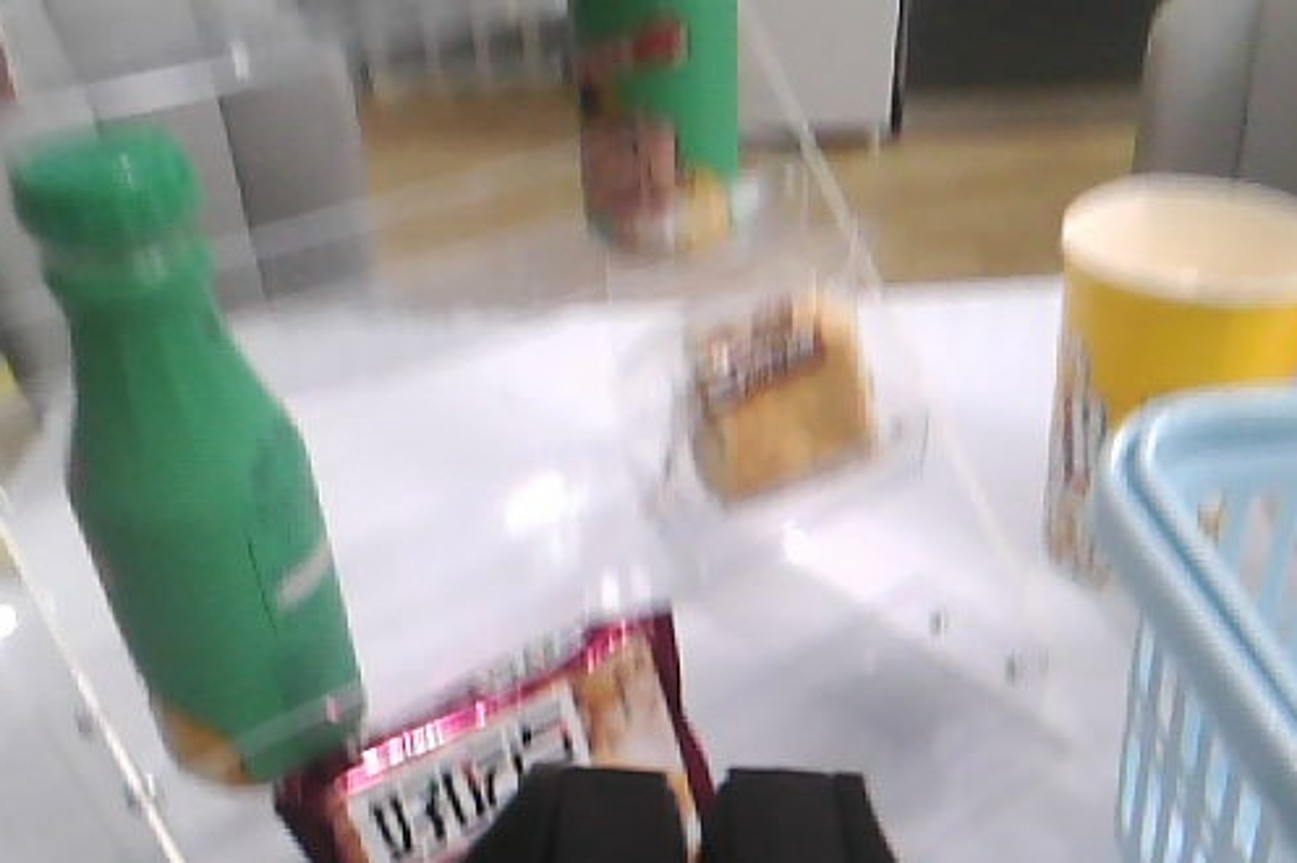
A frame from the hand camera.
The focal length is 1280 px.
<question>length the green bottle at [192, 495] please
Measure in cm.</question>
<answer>19.0</answer>
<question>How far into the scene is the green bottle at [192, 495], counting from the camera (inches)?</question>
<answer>13.7</answer>
